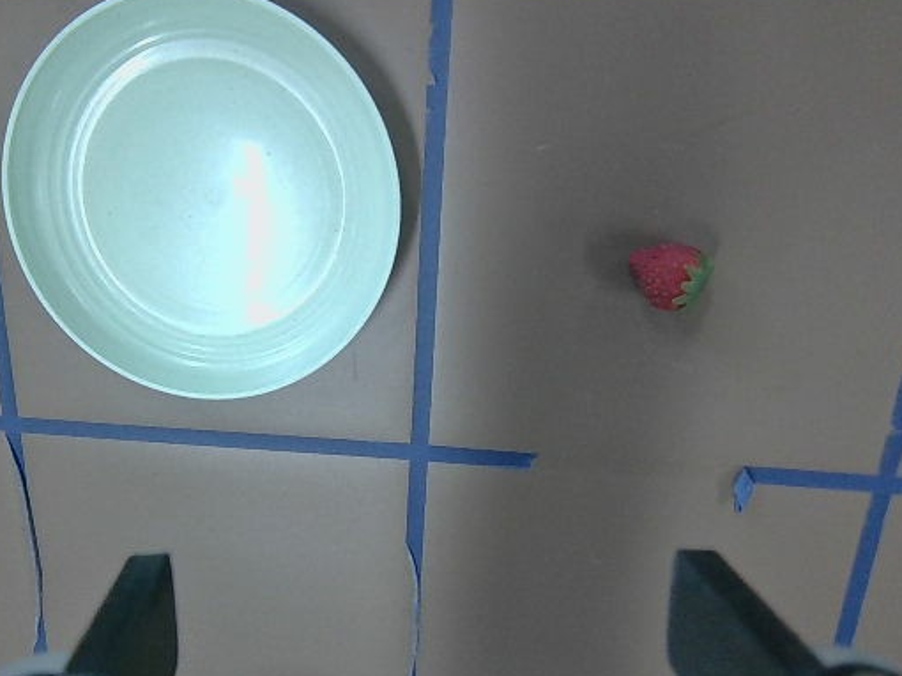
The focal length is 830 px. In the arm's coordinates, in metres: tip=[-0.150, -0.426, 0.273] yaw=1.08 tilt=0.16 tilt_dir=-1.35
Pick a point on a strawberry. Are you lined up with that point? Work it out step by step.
Strawberry: pixel (671, 271)
Going straight down, the gripper lands at: (459, 281)
Error right in the picture ≈ 0.095 m
Error up in the picture ≈ 0.010 m
Picture right, in the arm's axes = (cos(yaw), sin(yaw)) = (cos(1.08), sin(1.08)) = (0.471, 0.882)
Picture up, in the arm's axes = (-sin(yaw), cos(yaw)) = (-0.882, 0.471)
Move = error right × picture right + error up × picture up = 0.095 × (0.471, 0.882) + 0.010 × (-0.882, 0.471) = (0.036, 0.089) m
New position = tip + move = (-0.150, -0.426) + (0.036, 0.089) = (-0.114, -0.337) m
Length of the move = √(0.036² + 0.089²) = 0.096 m
Lined up (within 0.02 m)? 0.096 ≥ 0.02, so no
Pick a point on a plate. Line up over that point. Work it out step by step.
Plate: pixel (202, 204)
Going straight down, the gripper lands at: (459, 281)
Error right in the picture ≈ -0.128 m
Error up in the picture ≈ 0.039 m
Picture right, in the arm's axes = (cos(yaw), sin(yaw)) = (cos(1.08), sin(1.08)) = (0.471, 0.882)
Picture up, in the arm's axes = (-sin(yaw), cos(yaw)) = (-0.882, 0.471)
Move = error right × picture right + error up × picture up = -0.128 × (0.471, 0.882) + 0.039 × (-0.882, 0.471) = (-0.095, -0.095) m
New position = tip + move = (-0.150, -0.426) + (-0.095, -0.095) = (-0.245, -0.521) m
Length of the move = √((-0.095)² + (-0.095)²) = 0.134 m
Lined up to begin with (within 0.02 m)? 0.134 ≥ 0.02, so no
